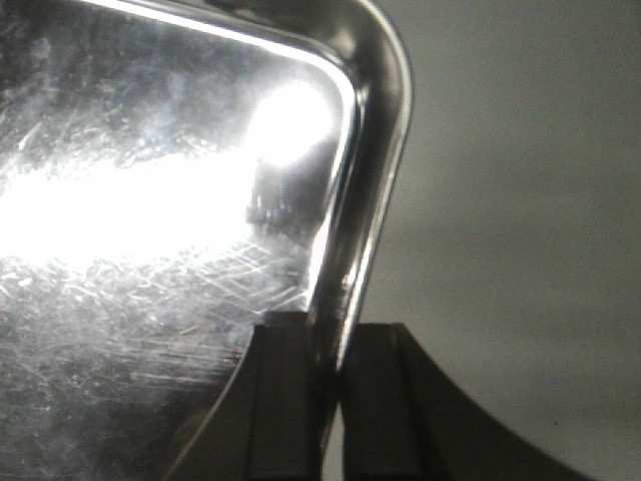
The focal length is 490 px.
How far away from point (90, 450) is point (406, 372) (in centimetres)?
10.1

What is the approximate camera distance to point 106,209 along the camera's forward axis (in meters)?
0.146

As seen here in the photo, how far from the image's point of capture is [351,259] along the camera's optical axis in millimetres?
134

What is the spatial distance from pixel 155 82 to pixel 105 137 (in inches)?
0.85

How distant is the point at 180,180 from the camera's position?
0.146 metres

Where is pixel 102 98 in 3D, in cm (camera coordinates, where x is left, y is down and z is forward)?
(6.3, -3.6, 14.5)

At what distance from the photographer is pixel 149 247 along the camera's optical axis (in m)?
0.146

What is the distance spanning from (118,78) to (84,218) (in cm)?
4.2

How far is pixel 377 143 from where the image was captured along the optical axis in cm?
14.1

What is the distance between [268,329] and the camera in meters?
0.110

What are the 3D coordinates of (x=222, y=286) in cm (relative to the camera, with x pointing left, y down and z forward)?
(2.9, 1.8, 14.5)

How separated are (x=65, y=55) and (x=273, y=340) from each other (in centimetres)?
10.4

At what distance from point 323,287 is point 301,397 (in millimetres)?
52

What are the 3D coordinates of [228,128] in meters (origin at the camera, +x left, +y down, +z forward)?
(0.027, -0.027, 0.145)

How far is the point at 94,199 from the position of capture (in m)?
0.146

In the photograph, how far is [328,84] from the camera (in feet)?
0.467

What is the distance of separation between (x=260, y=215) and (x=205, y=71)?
0.146 feet

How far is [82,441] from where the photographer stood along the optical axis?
142mm
